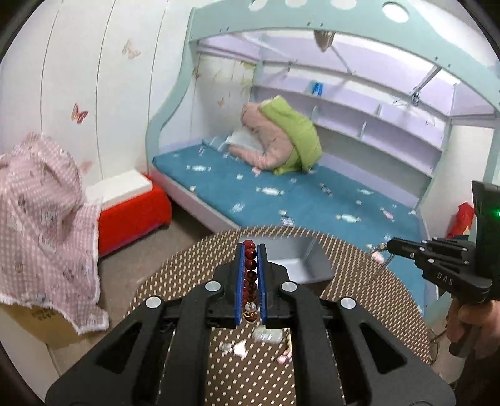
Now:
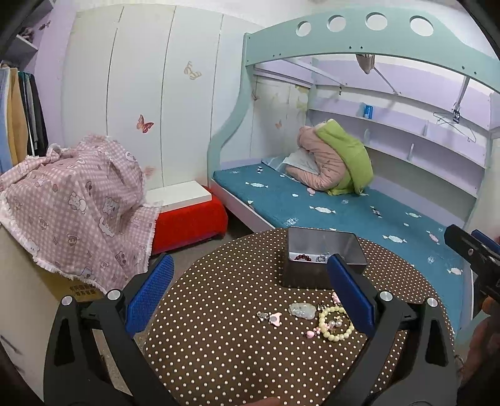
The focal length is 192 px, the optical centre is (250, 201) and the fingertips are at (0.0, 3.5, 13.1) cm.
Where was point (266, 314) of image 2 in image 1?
[230, 345]
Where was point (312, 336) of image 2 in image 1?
[283, 361]
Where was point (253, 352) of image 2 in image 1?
[226, 388]
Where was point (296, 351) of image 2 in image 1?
[270, 378]
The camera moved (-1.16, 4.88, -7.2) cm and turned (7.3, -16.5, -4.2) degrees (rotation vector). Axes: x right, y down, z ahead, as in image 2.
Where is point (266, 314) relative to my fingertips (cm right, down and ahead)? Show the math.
Same point in image 1: (230, 345)
Lens distortion: too large to triangulate
Depth by eye ≈ 25.2 cm
Right of the camera ≈ 2.5 cm
Down from the camera ≈ 17.1 cm
Offset = (right, down, depth) - fingertips = (2.5, 17.1, 25.2) - (0.0, 3.5, 13.1) = (2.5, 13.6, 12.1) cm
Between the fingers? no
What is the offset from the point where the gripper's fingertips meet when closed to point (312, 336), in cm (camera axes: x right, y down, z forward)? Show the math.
Same point in image 1: (283, 361)
Lens distortion: too large to triangulate
Depth by eye ≈ 21.4 cm
Right of the camera ≈ 8.9 cm
Down from the camera ≈ 19.4 cm
Offset = (right, down, depth) - fingertips = (8.9, 19.4, 21.4) - (0.0, 3.5, 13.1) = (8.9, 15.9, 8.3) cm
Between the fingers? no
